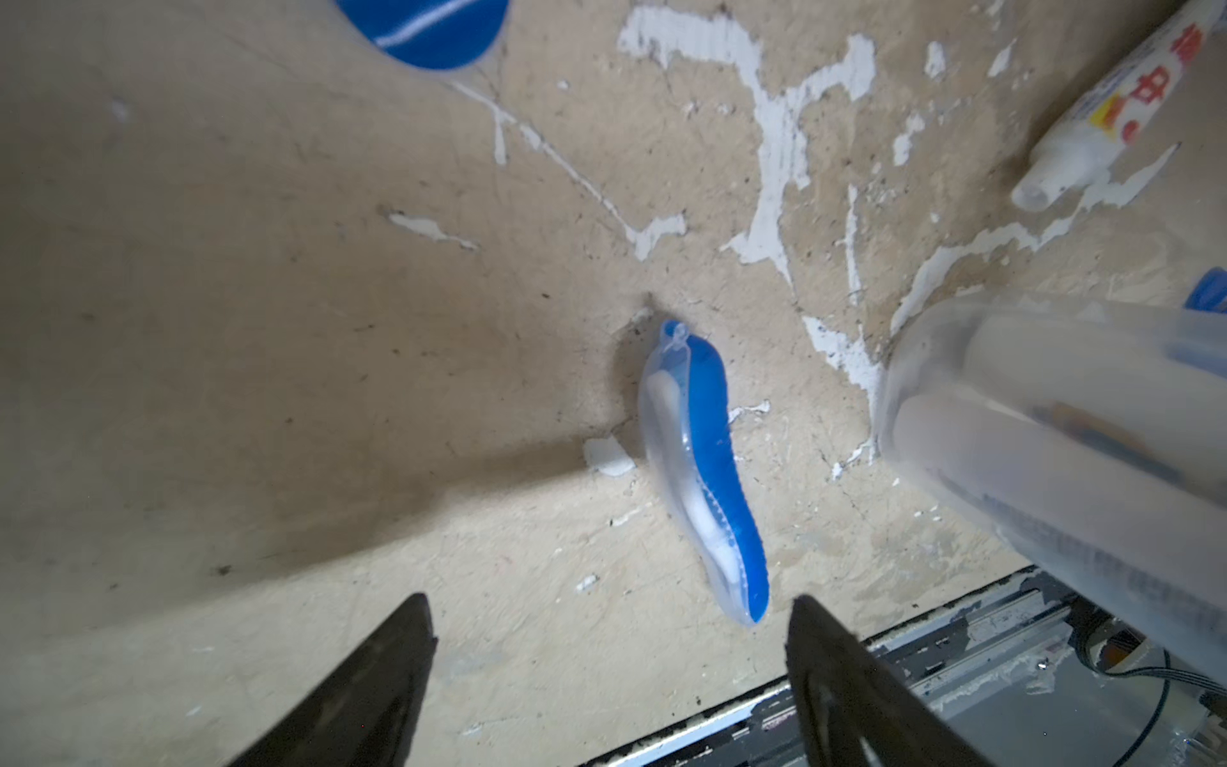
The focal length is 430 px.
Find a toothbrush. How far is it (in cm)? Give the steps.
Pixel: (705, 479)
Edges: (661, 483), (736, 466)
Apparent size = sqrt((736 - 661)**2 + (483 - 466)**2) = 77 px
True size ~ 2.2 cm
Distance = focal length * true size / apparent size = 430 * 2.2 / 77 = 12.3 cm
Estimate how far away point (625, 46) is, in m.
0.09
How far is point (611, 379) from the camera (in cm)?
11.9
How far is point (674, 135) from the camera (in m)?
0.10
